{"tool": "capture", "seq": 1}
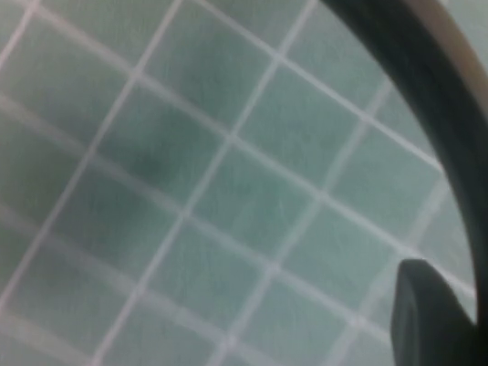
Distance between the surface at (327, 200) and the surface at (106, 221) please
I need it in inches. 4.0
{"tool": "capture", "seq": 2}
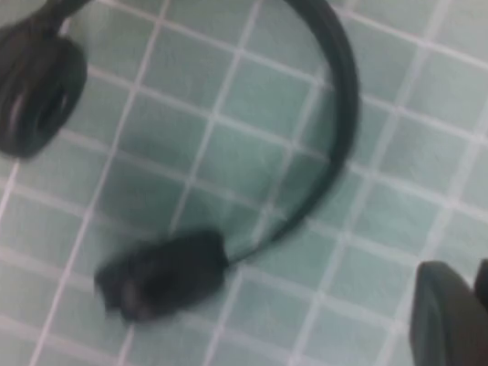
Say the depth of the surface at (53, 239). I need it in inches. 13.2
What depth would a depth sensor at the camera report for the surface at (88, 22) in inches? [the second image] 13.0
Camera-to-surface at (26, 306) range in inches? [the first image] 9.9
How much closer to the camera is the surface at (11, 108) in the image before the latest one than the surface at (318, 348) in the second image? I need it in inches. 3.3
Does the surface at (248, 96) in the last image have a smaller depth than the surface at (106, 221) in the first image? no
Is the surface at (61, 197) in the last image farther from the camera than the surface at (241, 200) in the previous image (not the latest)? yes
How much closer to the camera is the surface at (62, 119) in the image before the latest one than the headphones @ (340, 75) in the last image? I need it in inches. 2.9
